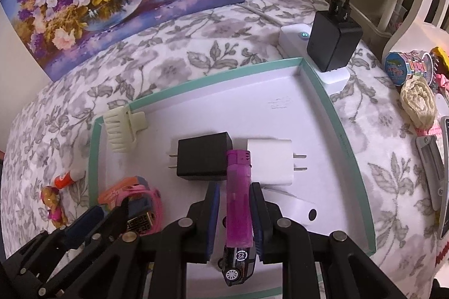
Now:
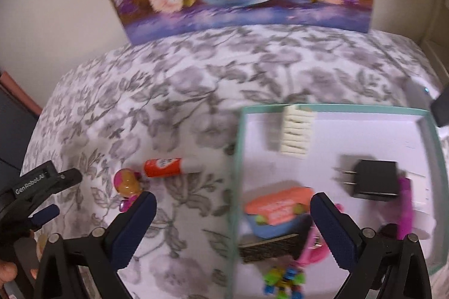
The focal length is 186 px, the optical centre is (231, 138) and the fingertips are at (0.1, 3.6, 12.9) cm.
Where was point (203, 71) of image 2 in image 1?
[85, 95]
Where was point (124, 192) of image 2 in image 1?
[48, 204]
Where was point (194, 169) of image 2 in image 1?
[79, 176]
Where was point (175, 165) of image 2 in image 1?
[67, 176]
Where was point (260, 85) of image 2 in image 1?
[120, 94]
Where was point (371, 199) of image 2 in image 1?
[198, 179]
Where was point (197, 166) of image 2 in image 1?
[80, 174]
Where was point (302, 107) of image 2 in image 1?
[131, 105]
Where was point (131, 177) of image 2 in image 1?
[48, 191]
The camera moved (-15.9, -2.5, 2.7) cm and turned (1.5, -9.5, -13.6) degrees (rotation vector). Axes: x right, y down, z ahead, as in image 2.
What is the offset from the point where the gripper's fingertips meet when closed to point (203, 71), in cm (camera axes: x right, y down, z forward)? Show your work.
In image 1: (85, 95)
Lens distortion: too large to triangulate
Depth by eye ≈ 27.9 cm
Right of the camera ≈ -4.5 cm
Down from the camera ≈ -10.7 cm
From the fingertips = (right, down, depth) - fingertips = (-4.5, -10.7, 27.9) - (0.1, 3.6, 12.9) = (-4.6, -14.3, 15.0) cm
If I closed now, would that point be between the fingertips? no
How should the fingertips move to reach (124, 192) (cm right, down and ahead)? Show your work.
In image 1: (48, 204)
Lens distortion: too large to triangulate
Depth by eye ≈ 19.7 cm
Right of the camera ≈ -13.3 cm
Down from the camera ≈ 6.7 cm
From the fingertips = (right, down, depth) - fingertips = (-13.3, 6.7, 19.7) - (0.1, 3.6, 12.9) = (-13.4, 3.1, 6.8) cm
If I closed now, would that point be between the fingertips? no
